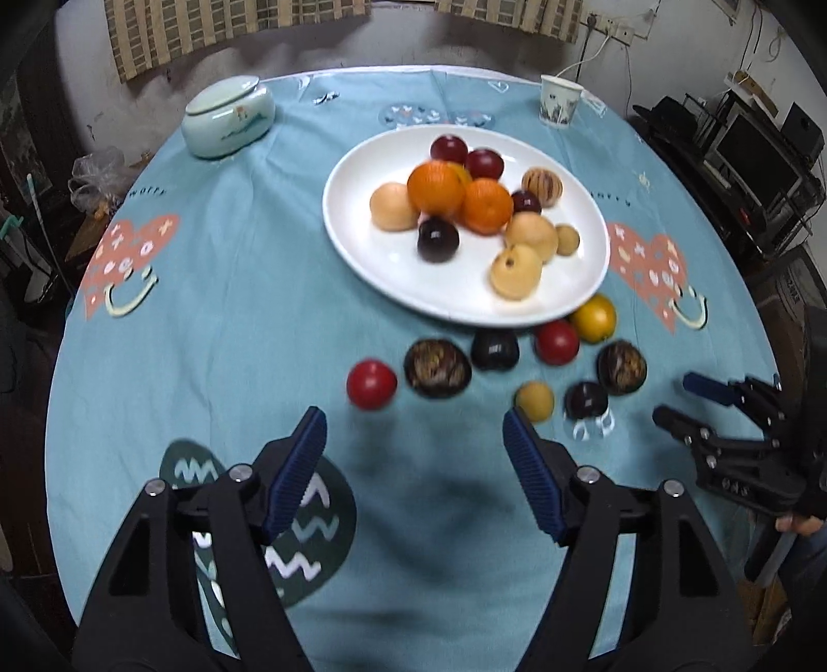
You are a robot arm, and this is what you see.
> Edge to edge, how wide is the red fruit at (371, 381), in cm? No need to be exact.
Approx. 3 centimeters
> Can you see whether the white plate or the red fruit at (371, 381) is farther from the camera?
The white plate
